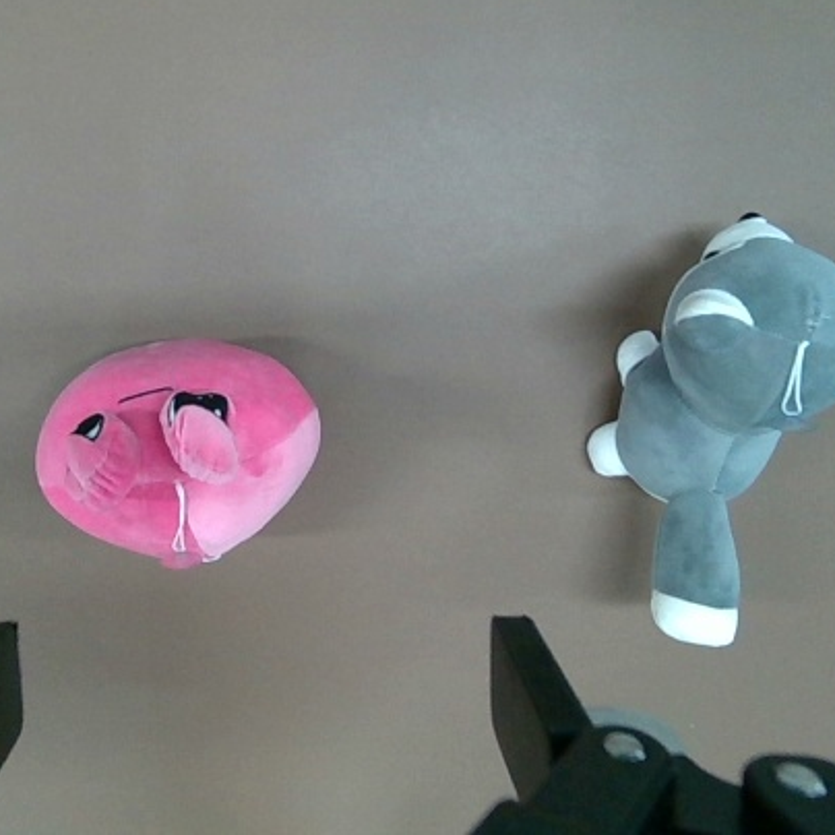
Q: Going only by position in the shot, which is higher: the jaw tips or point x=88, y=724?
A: The jaw tips.
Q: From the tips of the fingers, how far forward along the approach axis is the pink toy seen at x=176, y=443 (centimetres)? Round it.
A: Roughly 27 centimetres.
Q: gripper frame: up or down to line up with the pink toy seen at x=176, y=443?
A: Down.
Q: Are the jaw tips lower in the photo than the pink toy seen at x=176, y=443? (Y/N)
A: Y.
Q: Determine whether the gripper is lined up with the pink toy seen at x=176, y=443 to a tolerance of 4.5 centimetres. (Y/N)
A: N.
